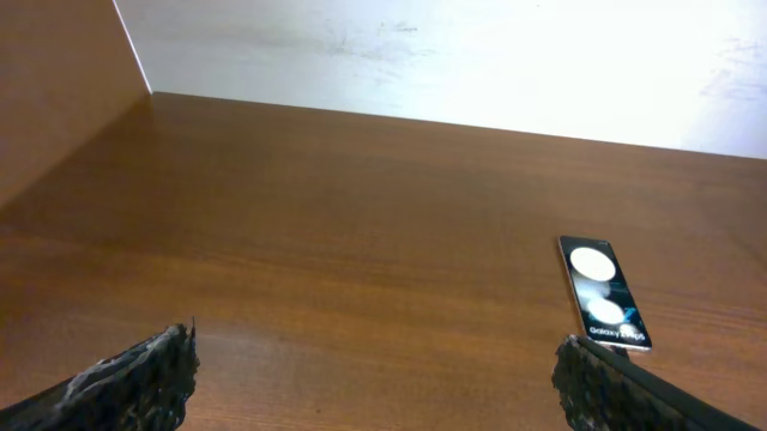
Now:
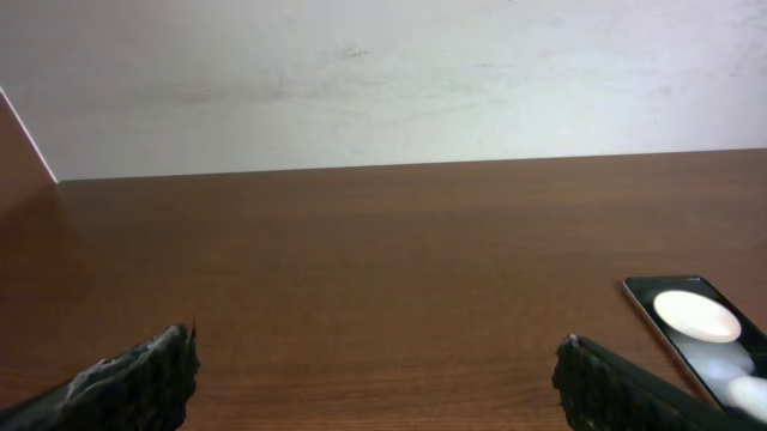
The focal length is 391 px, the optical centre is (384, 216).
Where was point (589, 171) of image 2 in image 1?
[569, 152]
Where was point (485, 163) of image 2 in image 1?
[493, 130]
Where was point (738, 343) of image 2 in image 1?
[608, 281]
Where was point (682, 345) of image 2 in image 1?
[576, 279]
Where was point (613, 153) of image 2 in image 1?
[594, 139]
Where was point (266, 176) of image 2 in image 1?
[320, 114]
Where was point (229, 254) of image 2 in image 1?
[299, 176]
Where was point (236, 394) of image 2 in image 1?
[314, 264]
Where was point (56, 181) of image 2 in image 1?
[151, 92]
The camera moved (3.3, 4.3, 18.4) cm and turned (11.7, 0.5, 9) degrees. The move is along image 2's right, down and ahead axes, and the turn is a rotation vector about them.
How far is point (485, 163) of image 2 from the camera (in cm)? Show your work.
In image 1: (493, 130)
Lens distortion: small
With the camera's turn undone = (493, 130) rotated by (-11.7, -0.5, -9) degrees = (478, 196)
Shift in y = 196 - 163 = 33 px
Pixels from centre = 196 - 216 = -20 px
Depth = (focal length × move down - pixels from centre × move ahead) / shift = (391 × 4.3 - (-20) × 18.4) / 33 = (1681.3 - (-368)) / 33 = 2049.3 / 33 = 62.1 cm
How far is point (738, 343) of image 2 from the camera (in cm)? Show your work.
In image 1: (608, 281)
Lens distortion: small
With the camera's turn undone = (608, 281) rotated by (-11.7, -0.5, -9) degrees = (628, 328)
Shift in x = 628 - 738 = -110 px
Pixels from centre = 628 - 384 = 244 px
Depth = (focal length × move right - pixels from centre × move ahead) / shift = (391 × 3.3 - 244 × 18.4) / (-110) = (1290.3 - 4489.6) / (-110) = -3199.3 / (-110) = 29.1 cm
